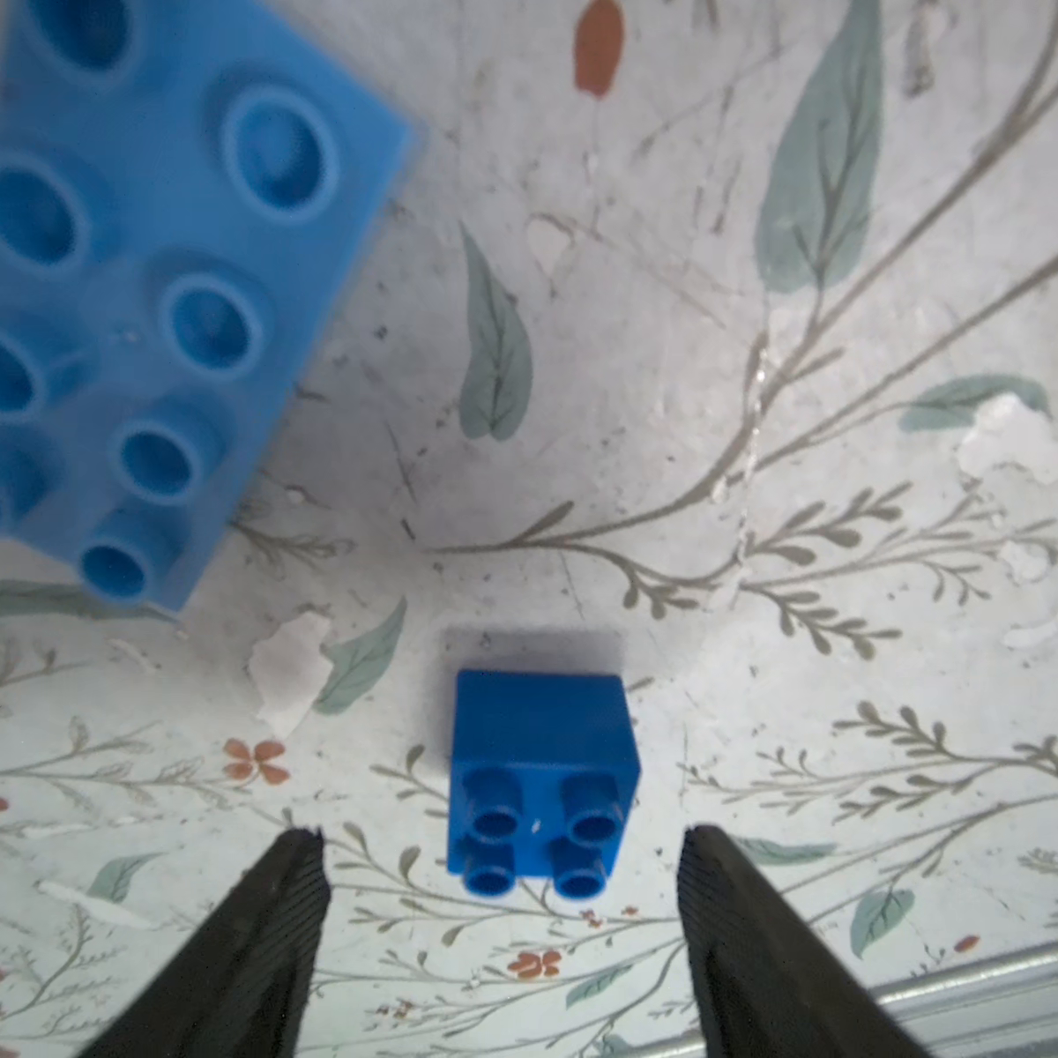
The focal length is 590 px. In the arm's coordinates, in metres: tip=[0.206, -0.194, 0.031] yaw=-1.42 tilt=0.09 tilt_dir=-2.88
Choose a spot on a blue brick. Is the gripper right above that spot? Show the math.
Blue brick: pixel (542, 736)
Where the gripper would land: (517, 827)
Gap right in the image ~ 0.005 m
Gap up in the image ~ 0.013 m
Image right, in the arm's axes = (cos(yaw), sin(yaw)) = (cos(-1.42), sin(-1.42)) = (0.150, -0.989)
Image up, in the arm's axes = (-sin(yaw), cos(yaw)) = (0.989, 0.150)
Move = gap right * image right + gap up * image up = 0.005 * (0.150, -0.989) + 0.013 * (0.989, 0.150) = (0.014, -0.003) m
Target = tip + move = (0.206, -0.194) + (0.014, -0.003) = (0.220, -0.197) m
Length of the move = sqrt(0.014**2 + (-0.003)**2) = 0.014 m
Lined up (within 0.02 m)? 0.014 < 0.02, so yes
